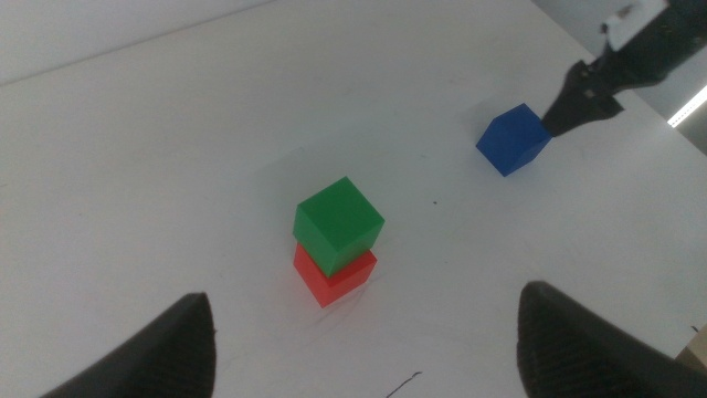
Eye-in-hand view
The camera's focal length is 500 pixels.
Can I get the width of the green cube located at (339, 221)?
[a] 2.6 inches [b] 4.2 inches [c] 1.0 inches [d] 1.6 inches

a

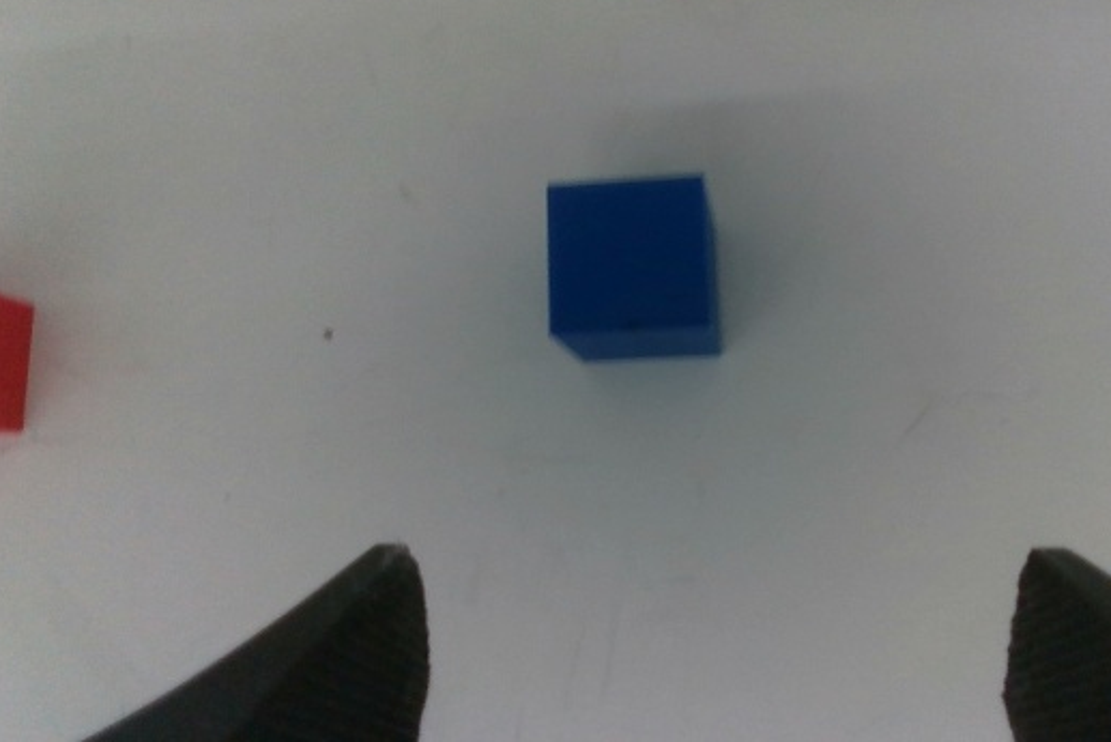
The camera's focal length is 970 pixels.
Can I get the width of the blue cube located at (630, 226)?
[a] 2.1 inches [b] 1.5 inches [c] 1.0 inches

a

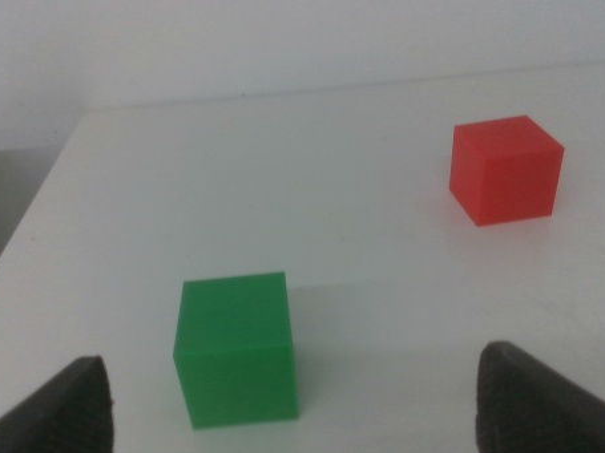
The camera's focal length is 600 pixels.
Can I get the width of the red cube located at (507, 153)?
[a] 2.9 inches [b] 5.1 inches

a

